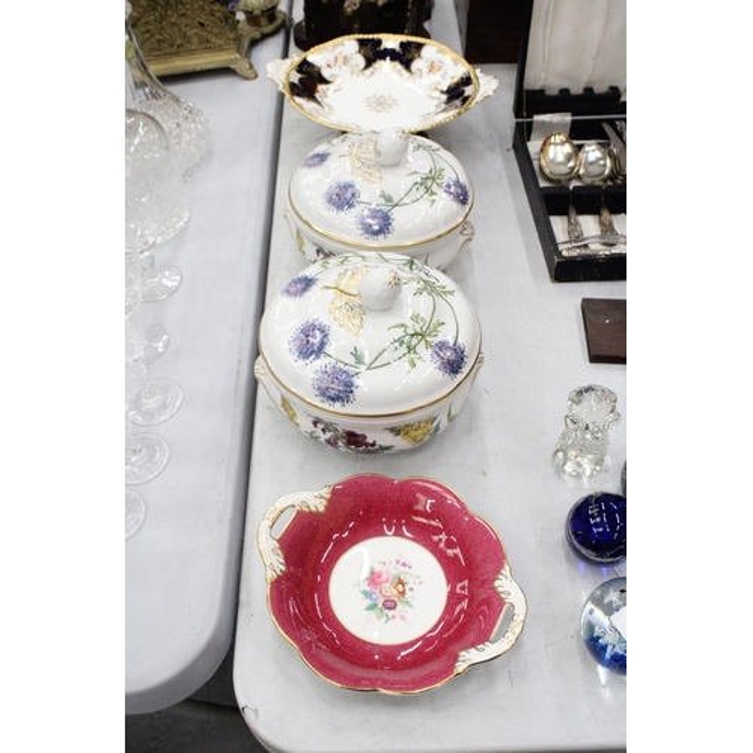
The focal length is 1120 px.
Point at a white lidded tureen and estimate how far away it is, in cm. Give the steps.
Location: (369, 351)
Endpoints: (261, 351), (481, 351)
Size in the image = 481 − 261 = 220 px
Real size ≈ 21.7 cm
Depth = focal length × real size ÷ size in the image = 1120 × 21.7 ÷ 220 = 110.5 cm
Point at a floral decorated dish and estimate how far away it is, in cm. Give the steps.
Location: (387, 583)
Endpoints: (258, 544), (523, 625)
Size in the image = √((523 − 258)² + (625 − 544)²) = 277 px
Real size ≈ 26.7 cm
Depth = focal length × real size ÷ size in the image = 1120 × 26.7 ÷ 277 = 108.0 cm
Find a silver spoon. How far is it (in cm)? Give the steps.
Location: (562, 172)
Endpoints: (554, 133), (577, 240)
Size in the image = √((577 − 554)² + (240 − 133)²) = 109 px
Real size ≈ 14.4 cm
Depth = focal length × real size ÷ size in the image = 1120 × 14.4 ÷ 109 = 148.0 cm
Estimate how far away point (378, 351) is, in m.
1.08
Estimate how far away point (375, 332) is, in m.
1.09
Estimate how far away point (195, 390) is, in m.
1.26
